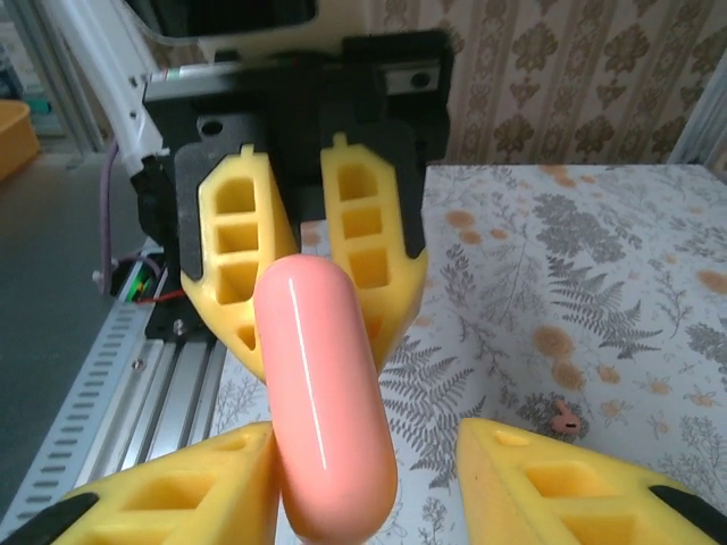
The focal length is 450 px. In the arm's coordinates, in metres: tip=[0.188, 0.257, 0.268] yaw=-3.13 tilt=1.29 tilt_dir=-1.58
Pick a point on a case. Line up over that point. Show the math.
Case: at (323, 397)
Where the gripper would land: (372, 441)
Offset right in the image ≈ -0.010 m
Offset up in the image ≈ -0.001 m
Image right, in the arm's axes = (cos(yaw), sin(yaw)) = (cos(-3.13), sin(-3.13)) = (-1.000, -0.012)
Image up, in the arm's axes = (-sin(yaw), cos(yaw)) = (0.012, -1.000)
Move = offset right × image right + offset up × image up = -0.010 × (-1.000, -0.012) + (-0.001) × (0.012, -1.000) = (0.010, 0.001) m
Goal = tip + move = (0.188, 0.257) + (0.010, 0.001) = (0.198, 0.258) m
Distance to move = √(0.010² + 0.001²) = 0.010 m
Already lined up (within 0.02 m)? 0.010 < 0.02, so yes
